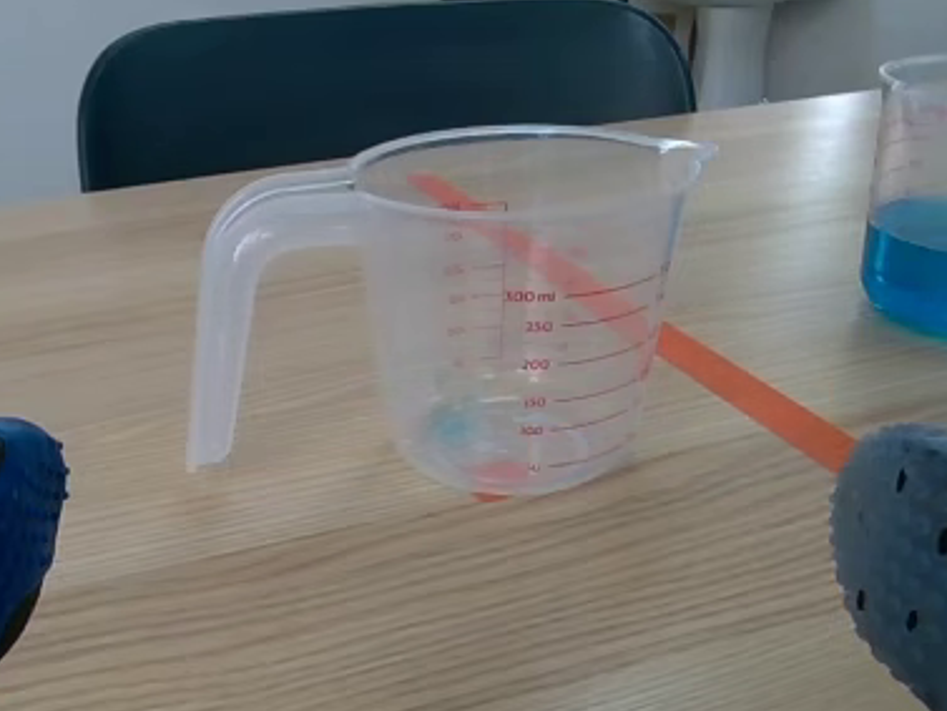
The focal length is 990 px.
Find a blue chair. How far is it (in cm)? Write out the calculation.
Pixel: (350, 86)
Endpoints: (79, 114), (671, 36)
Size in the image = √((671 - 79)² + (114 - 36)²) = 597 px
Physical size ≈ 42.5 cm
Depth = focal length × physical size / size in the image = 990 × 42.5 / 597 = 70.5 cm
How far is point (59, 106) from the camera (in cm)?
148.1
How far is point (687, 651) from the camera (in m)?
0.227
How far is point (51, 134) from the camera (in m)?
1.492
